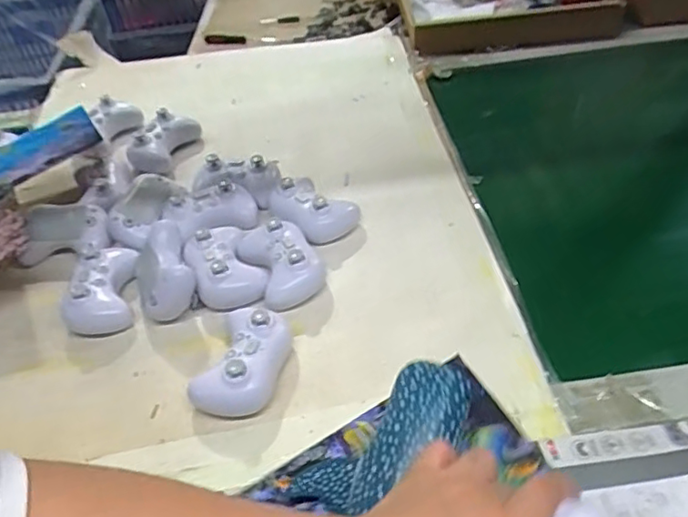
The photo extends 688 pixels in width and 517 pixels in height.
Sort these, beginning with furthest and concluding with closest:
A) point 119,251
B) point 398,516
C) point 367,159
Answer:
point 367,159 → point 119,251 → point 398,516

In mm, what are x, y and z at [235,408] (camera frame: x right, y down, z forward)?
(-95, 131, 511)

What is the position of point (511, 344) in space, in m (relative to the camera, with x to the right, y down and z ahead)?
(0.159, 0.082, 0.554)

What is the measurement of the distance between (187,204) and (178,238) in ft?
0.189

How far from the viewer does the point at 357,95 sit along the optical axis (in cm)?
92.2

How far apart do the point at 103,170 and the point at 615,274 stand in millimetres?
640

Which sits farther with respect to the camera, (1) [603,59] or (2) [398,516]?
(1) [603,59]

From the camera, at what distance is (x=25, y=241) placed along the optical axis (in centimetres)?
61.9

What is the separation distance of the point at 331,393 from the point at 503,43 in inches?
32.35

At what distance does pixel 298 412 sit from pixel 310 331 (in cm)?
9.3

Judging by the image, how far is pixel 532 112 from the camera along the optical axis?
103.1 cm

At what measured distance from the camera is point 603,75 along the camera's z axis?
1.079 meters

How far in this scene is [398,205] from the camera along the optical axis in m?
0.739

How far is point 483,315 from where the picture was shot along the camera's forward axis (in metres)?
0.579

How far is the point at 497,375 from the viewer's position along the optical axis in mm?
533

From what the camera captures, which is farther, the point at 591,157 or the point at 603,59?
the point at 603,59

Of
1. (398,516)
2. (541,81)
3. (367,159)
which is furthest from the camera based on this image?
(541,81)

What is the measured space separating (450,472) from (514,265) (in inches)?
14.84

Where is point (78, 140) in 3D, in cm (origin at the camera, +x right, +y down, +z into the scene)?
(-34.5, -15.3, 75.8)

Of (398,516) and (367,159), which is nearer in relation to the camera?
(398,516)

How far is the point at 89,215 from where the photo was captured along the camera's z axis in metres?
0.690

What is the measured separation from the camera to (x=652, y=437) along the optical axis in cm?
48.2

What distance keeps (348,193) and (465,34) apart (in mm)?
503
